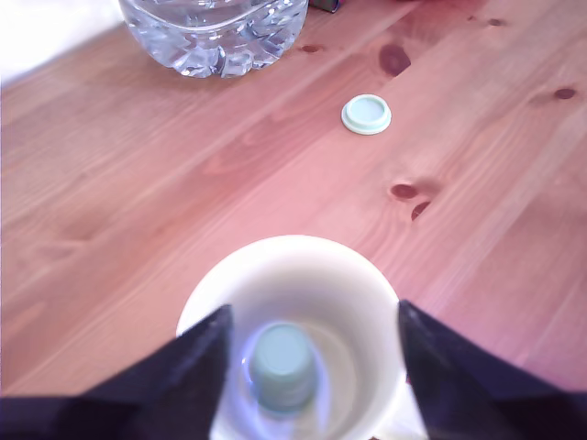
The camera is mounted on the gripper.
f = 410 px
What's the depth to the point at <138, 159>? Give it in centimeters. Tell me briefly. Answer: 30.0 centimeters.
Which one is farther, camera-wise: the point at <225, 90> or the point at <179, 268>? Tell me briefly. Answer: The point at <225, 90>, it's more distant.
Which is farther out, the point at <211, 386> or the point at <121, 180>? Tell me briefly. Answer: It would be the point at <121, 180>.
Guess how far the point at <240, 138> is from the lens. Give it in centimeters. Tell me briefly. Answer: It's roughly 30.8 centimeters from the lens.
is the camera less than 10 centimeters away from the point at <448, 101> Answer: No.
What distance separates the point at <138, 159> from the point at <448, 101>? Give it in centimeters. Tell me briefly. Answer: My estimate is 23.9 centimeters.
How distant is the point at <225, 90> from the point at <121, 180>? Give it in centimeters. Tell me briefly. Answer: roughly 11.2 centimeters
